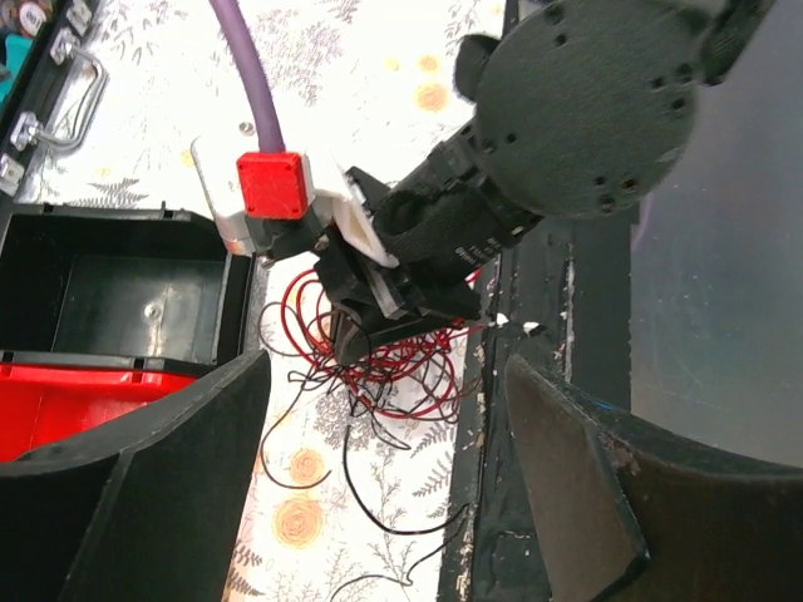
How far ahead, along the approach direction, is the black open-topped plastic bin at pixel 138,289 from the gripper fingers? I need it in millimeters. Something like 199 millimeters.
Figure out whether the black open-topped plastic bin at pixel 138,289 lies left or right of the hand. The black open-topped plastic bin at pixel 138,289? left.
